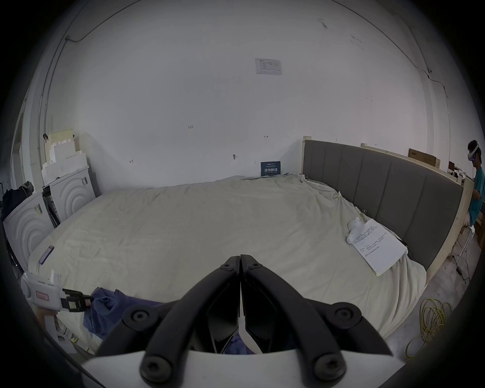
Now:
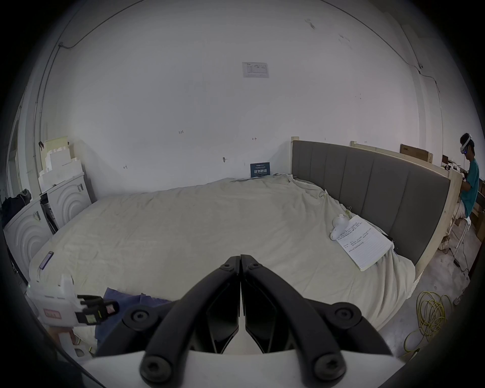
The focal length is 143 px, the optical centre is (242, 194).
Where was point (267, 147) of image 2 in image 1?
[278, 146]
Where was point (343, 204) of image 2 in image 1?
[357, 207]
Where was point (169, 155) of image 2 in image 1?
[177, 150]
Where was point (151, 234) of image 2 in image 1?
[157, 232]
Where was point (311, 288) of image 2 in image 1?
[329, 294]
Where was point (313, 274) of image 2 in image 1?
[331, 279]
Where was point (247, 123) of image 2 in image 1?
[259, 120]
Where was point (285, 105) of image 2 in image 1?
[297, 104]
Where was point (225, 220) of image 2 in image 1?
[238, 220]
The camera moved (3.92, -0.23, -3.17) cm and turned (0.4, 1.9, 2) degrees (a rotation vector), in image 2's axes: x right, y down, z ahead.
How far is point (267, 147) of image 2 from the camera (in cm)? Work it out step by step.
In image 1: (278, 146)
Lens distortion: small
With the camera's turn undone = (278, 146) rotated by (-0.4, -1.9, -2) degrees = (271, 146)
Parallax in x = 271 - 267 = 4 px, too small to triangulate
Depth by eye ~ 121.7 cm
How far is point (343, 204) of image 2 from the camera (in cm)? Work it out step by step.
In image 1: (357, 207)
Lens distortion: too large to triangulate
Depth by eye ~ 58.7 cm
